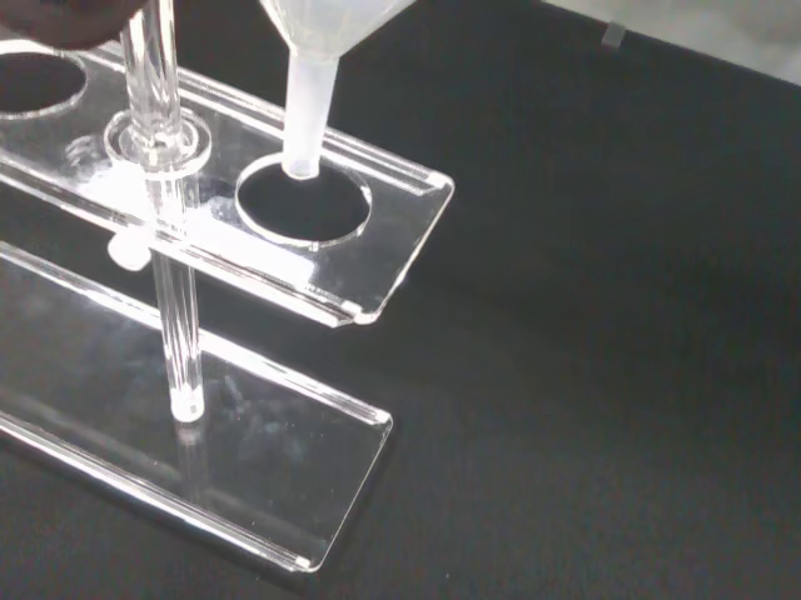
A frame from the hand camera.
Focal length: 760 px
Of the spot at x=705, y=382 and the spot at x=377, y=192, the spot at x=705, y=382 is lower.
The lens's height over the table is 36.5 cm.
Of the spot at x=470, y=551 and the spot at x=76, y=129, the spot at x=470, y=551 is lower.
